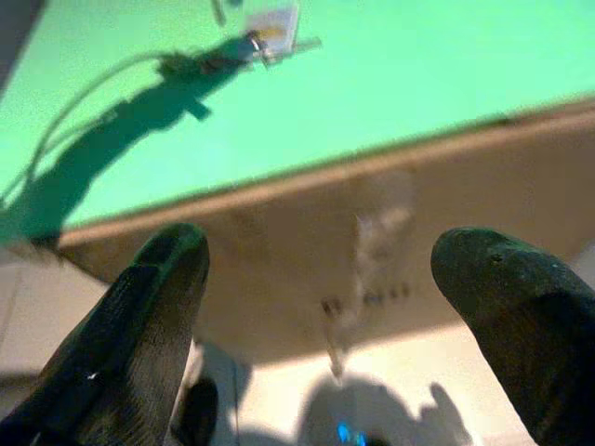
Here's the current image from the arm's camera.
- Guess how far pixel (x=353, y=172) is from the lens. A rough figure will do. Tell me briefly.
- Seen from the camera, pixel (x=353, y=172) lies at a depth of 10 inches.
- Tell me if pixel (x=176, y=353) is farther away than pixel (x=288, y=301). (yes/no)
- No.
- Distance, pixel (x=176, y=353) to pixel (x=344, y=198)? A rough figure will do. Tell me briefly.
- The 3D distance between pixel (x=176, y=353) and pixel (x=344, y=198) comes to 8 inches.
